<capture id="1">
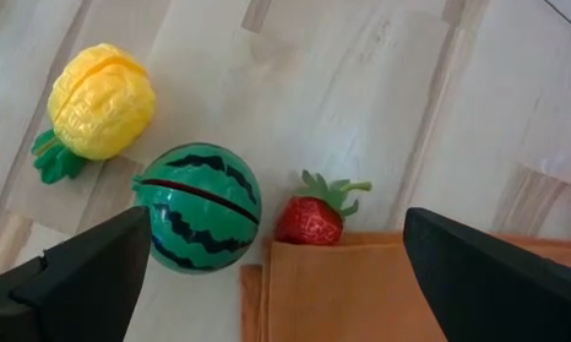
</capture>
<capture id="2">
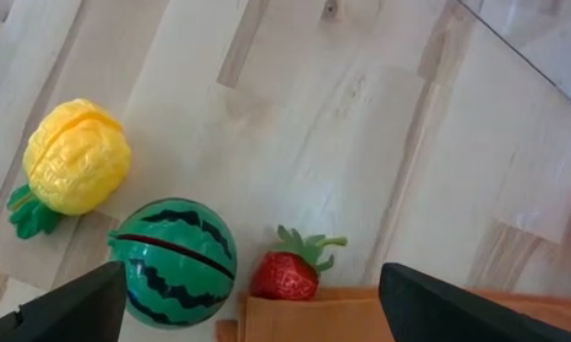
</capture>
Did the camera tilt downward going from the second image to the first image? yes
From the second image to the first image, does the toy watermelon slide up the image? yes
